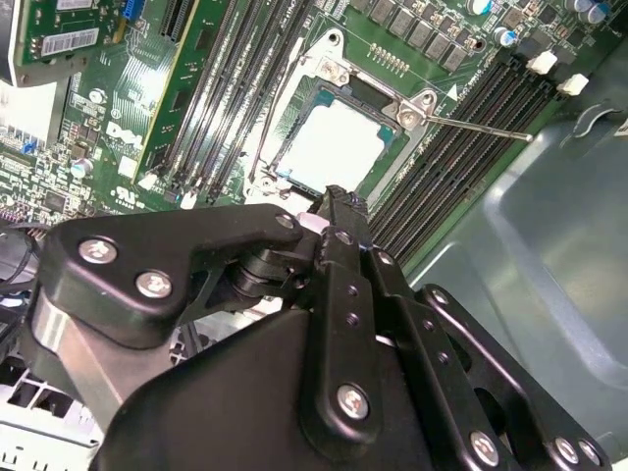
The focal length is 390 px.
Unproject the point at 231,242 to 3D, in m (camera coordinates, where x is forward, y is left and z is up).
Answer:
(0.092, 0.019, -0.002)

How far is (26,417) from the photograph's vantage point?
0.755 ft

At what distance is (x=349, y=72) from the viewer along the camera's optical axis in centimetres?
18.7

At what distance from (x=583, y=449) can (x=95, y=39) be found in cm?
20.8

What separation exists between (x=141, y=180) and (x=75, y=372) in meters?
0.154

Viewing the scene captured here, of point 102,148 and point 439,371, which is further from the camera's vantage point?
point 102,148

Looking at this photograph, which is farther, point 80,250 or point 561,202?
point 561,202

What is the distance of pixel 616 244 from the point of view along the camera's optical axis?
0.150m

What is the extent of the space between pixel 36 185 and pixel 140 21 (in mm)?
121

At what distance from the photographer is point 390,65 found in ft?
0.623

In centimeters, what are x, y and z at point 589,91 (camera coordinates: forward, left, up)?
(18.9, -13.6, 7.0)

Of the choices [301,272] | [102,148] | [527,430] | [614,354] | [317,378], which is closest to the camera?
[317,378]

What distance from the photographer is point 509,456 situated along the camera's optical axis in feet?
0.223

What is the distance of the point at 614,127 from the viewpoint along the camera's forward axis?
172 mm

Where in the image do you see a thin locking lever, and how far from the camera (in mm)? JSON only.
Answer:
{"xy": [481, 129], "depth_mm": 200}

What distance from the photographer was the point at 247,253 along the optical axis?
0.103 metres

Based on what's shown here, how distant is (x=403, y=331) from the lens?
9.2 centimetres

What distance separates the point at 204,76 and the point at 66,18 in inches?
2.57
